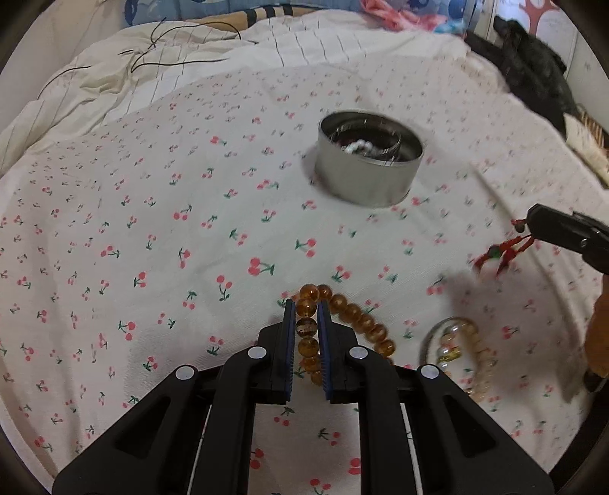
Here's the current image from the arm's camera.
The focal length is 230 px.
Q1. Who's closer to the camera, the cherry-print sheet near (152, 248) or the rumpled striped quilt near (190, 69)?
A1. The cherry-print sheet.

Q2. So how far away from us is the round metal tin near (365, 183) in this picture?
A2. About 17.7 centimeters.

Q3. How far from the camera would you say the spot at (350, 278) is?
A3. About 15.4 centimeters.

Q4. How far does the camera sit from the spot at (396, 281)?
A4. About 15.3 centimeters.

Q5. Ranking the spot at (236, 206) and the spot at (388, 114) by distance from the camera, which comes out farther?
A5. The spot at (388, 114).

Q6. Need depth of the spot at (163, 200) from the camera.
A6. About 18.1 centimeters.

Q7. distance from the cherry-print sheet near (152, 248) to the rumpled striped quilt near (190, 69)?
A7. About 47.3 centimeters.

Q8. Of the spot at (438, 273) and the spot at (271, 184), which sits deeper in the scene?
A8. The spot at (271, 184).

